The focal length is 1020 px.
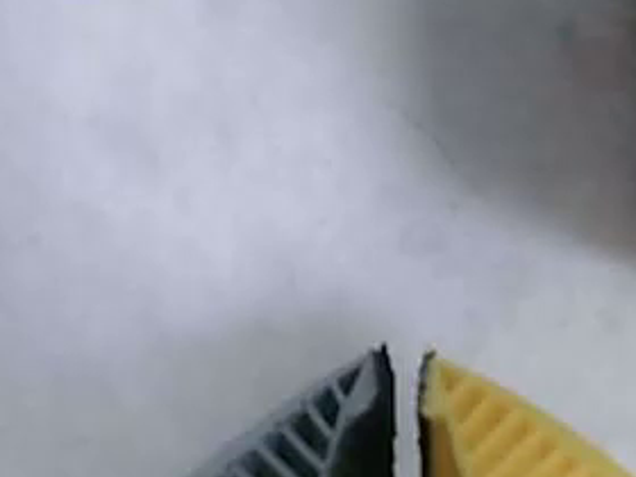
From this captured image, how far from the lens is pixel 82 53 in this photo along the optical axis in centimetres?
15.6

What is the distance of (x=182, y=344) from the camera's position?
0.489ft

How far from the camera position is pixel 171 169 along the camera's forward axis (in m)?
0.152

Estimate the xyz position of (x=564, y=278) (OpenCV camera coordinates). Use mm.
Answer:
(34, 6, 140)

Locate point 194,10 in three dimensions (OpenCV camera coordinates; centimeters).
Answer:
(-1.8, -3.4, 15.4)

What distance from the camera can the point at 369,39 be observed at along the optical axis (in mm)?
149

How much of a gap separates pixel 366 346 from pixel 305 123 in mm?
33

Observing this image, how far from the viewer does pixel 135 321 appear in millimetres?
151

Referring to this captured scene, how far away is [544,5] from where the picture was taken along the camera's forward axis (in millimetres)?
145

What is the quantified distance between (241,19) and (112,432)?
6.2 centimetres

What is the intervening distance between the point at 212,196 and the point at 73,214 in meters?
0.020

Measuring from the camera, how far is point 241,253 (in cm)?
14.9

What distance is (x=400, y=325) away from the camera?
0.144 metres

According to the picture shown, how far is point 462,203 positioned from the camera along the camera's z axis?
5.68 inches

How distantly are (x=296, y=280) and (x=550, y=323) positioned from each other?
0.036 metres

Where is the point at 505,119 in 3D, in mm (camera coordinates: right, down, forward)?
(27, -17, 144)

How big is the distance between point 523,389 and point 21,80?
8.5 centimetres

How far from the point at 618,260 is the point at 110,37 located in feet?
0.265
